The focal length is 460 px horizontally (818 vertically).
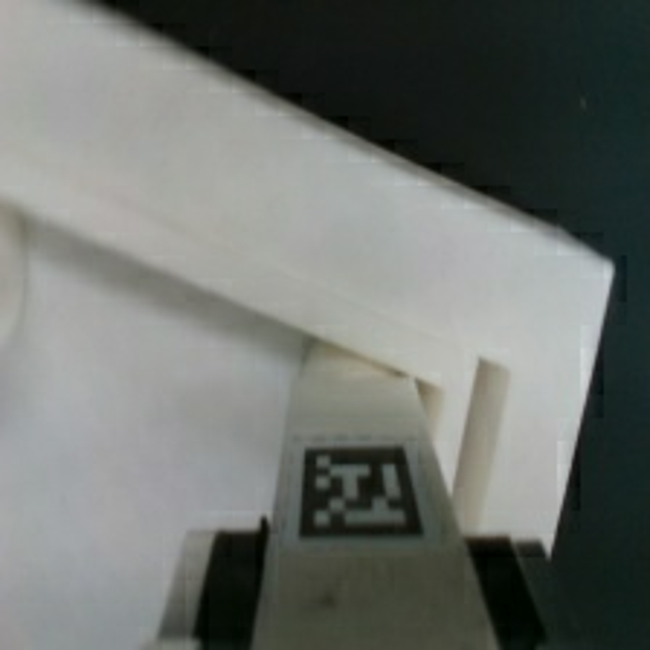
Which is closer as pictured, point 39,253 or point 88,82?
point 88,82

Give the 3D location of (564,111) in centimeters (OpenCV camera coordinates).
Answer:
(6.9, -3.4, 13.5)

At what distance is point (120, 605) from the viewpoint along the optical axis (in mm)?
158

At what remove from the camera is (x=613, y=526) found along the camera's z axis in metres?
0.16

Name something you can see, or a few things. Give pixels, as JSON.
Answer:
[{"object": "leg", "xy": [355, 480]}]

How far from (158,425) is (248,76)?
6.8cm

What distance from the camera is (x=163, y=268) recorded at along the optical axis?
0.11m

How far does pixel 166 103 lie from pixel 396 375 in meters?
0.07

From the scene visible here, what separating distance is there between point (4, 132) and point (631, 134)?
16.7 cm

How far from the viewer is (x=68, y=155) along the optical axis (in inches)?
4.20

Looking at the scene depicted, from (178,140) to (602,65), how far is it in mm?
118

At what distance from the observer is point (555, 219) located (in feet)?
0.46

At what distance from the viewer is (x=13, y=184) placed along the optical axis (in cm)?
10.7

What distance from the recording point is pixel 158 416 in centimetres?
14.7

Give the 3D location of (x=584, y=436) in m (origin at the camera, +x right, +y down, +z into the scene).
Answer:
(0.084, 0.022, 0.151)

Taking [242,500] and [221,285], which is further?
[242,500]

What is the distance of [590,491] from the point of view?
0.15 metres

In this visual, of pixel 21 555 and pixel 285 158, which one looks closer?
pixel 285 158
